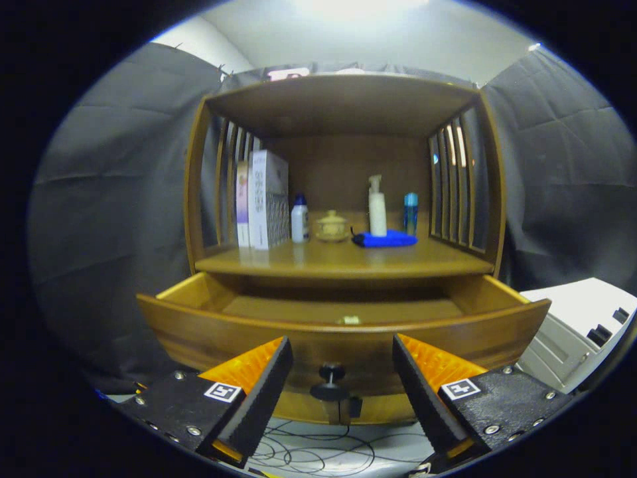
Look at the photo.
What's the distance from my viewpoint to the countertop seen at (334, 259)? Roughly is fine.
38 cm
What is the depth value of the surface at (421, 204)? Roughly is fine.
61 cm
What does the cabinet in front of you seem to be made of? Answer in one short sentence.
It seems to be made of wood.
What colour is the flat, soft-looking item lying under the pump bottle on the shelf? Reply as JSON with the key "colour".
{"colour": "blue"}
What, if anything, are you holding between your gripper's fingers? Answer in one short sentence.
I don't appear to be holding anything, as the space between my fingers looks empty.
